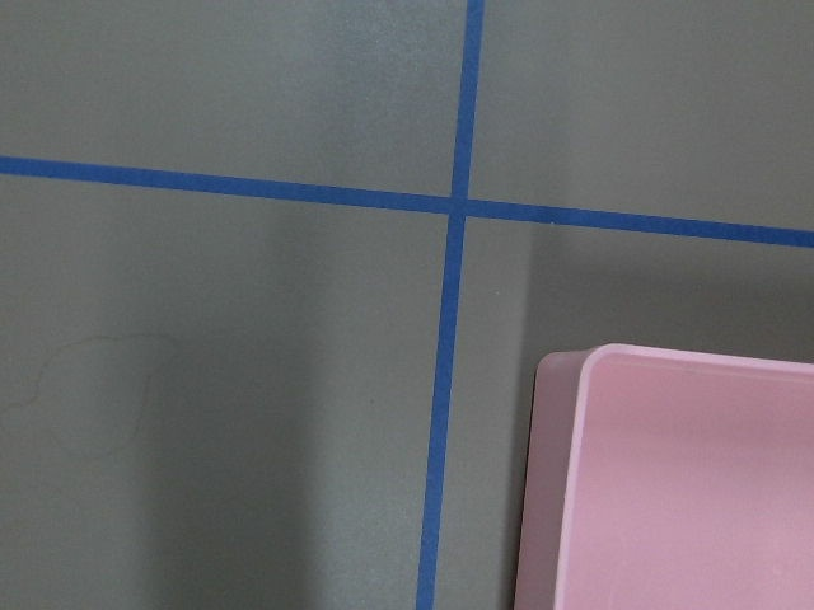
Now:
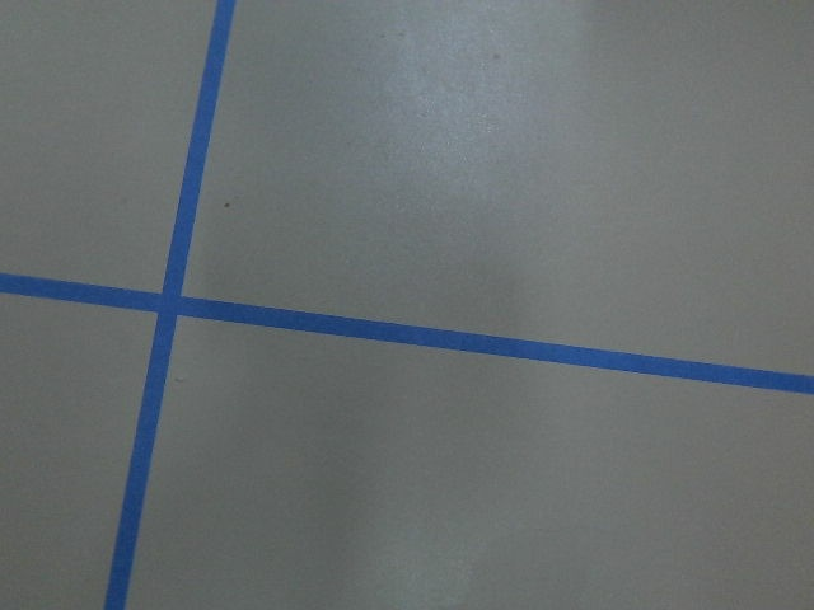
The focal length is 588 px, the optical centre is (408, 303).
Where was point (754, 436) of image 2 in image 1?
[323, 248]
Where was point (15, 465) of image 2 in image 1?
out of view
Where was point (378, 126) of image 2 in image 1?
out of view
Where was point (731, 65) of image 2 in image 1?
out of view
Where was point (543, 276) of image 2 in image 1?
[115, 104]
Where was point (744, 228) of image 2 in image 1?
[319, 50]
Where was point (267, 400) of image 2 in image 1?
out of view
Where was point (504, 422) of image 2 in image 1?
[78, 241]
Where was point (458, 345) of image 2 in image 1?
[33, 171]
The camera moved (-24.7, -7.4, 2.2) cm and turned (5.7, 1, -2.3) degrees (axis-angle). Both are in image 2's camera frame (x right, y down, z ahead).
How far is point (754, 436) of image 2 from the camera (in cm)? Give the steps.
In image 1: (323, 248)
Lens distortion: small
Without the rotation = (323, 248) rotated by (-5.7, -1, 2.3) degrees = (314, 303)
Shift in x = 314 - 754 = -440 px
Pixels from centre = 314 - 408 = -94 px
Depth = (focal length * move right - pixels from centre * move ahead) / shift = (588 * (-24.7) - (-94) * 2.2) / (-440) = (-14523.6 - (-206.8)) / (-440) = -14316.8 / (-440) = 32.5 cm
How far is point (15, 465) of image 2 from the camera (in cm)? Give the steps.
In image 1: out of view, so can't triangulate
Depth by eye ≈ 29.6 cm
